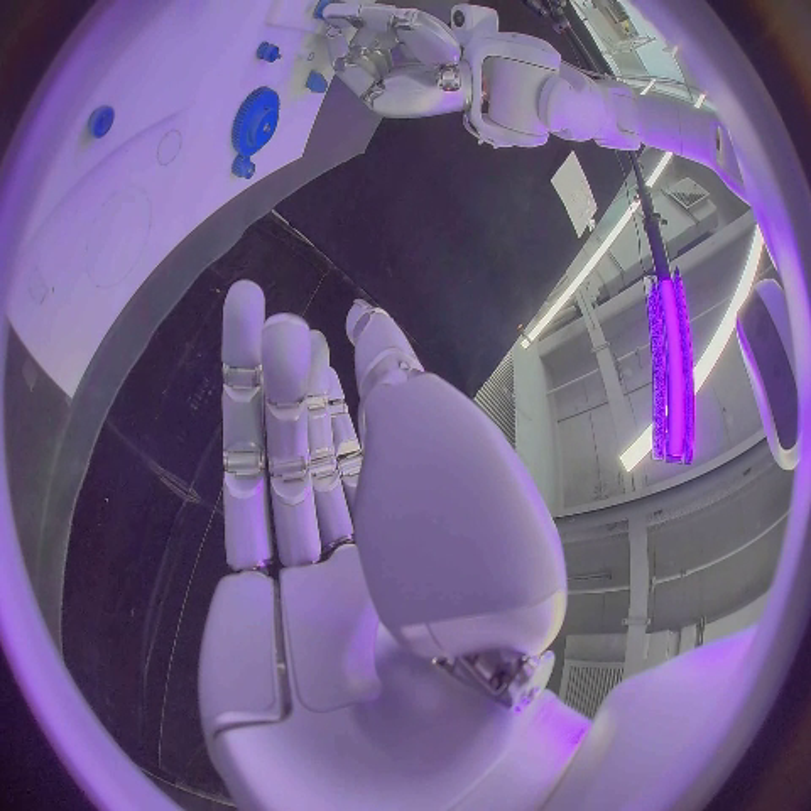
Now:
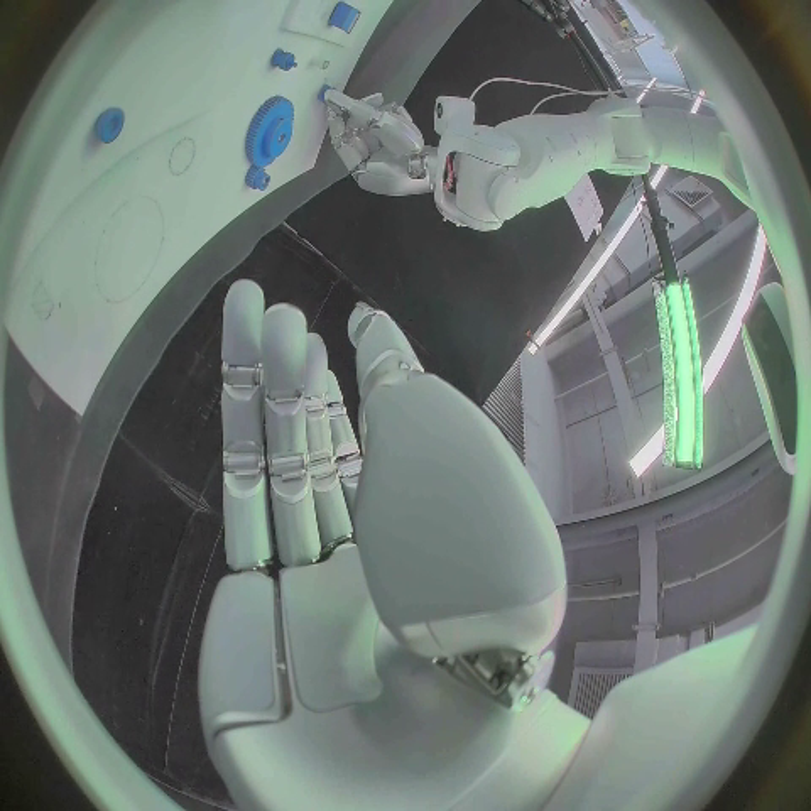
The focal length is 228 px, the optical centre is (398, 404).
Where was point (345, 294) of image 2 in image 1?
[336, 284]
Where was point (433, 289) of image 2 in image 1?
[424, 281]
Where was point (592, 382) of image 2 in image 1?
[584, 378]
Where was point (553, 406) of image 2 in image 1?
[545, 401]
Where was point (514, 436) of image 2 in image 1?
[505, 430]
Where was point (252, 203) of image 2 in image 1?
[239, 191]
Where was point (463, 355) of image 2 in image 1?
[454, 348]
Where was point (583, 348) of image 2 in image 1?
[576, 344]
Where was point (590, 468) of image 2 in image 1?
[581, 463]
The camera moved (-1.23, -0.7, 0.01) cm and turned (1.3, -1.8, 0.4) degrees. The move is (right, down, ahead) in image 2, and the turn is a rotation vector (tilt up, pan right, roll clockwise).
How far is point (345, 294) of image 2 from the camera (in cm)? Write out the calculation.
In image 1: (336, 284)
Lens distortion: too large to triangulate
Estimated depth ≈ 87.3 cm
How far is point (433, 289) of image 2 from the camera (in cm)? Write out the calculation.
In image 1: (424, 281)
Lens distortion: too large to triangulate
Estimated depth ≈ 95.0 cm
